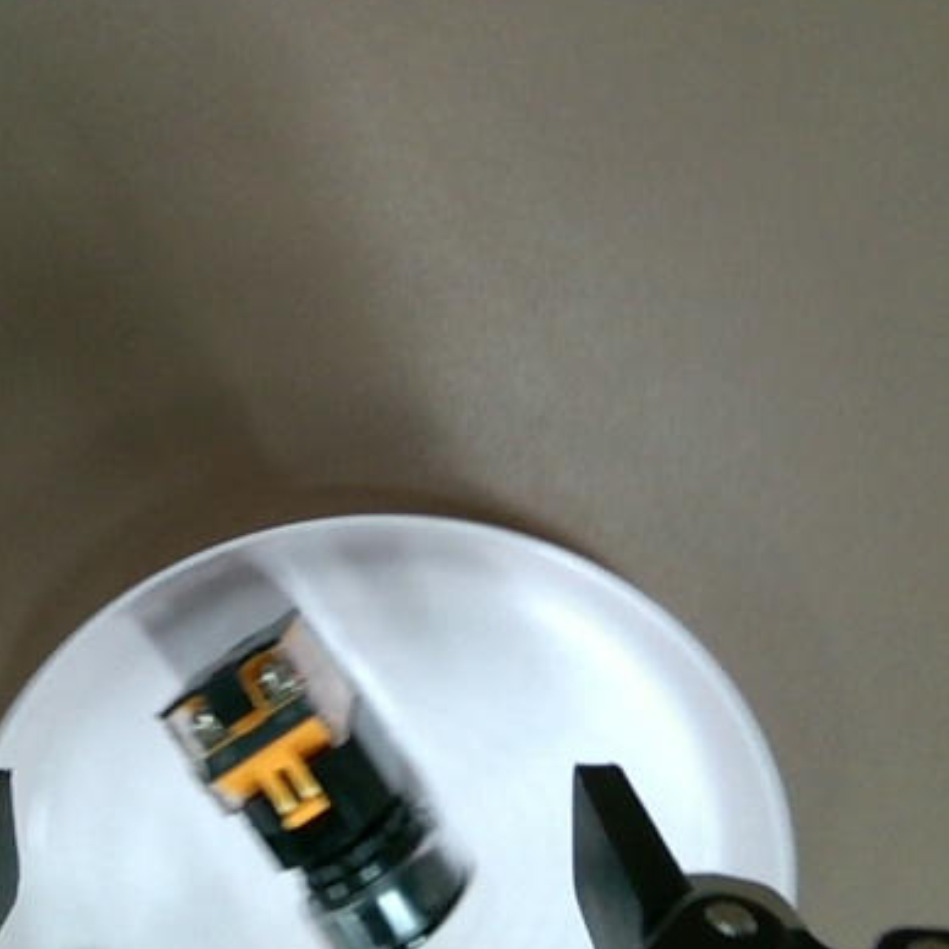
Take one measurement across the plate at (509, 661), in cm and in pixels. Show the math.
Real size ≈ 16.9 cm
Edges: (11, 769), (776, 769)
Size in the image = 776 − 11 = 765 px
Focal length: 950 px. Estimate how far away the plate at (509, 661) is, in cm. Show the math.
Distance from the camera = focal length × real size / size in the image = 950 × 16.9 / 765 = 21.0 cm
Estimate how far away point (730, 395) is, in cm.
21.1
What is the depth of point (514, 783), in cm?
22.2
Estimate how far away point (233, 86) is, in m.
0.20
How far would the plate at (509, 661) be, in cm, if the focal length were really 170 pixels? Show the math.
Distance from the camera = focal length × real size / size in the image = 170 × 16.9 / 765 = 3.8 cm
